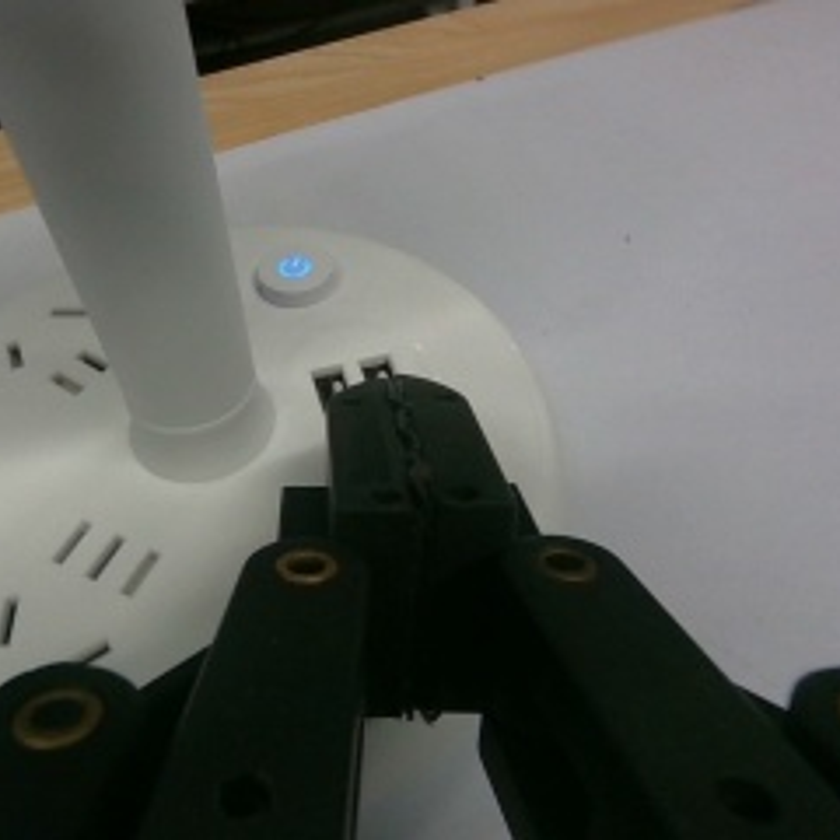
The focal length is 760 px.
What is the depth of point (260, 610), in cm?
6.6
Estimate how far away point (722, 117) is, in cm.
22.7
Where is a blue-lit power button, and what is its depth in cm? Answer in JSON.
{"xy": [292, 274], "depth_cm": 14.8}
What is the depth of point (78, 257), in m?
0.093
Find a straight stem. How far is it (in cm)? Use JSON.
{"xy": [117, 208], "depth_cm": 8.6}
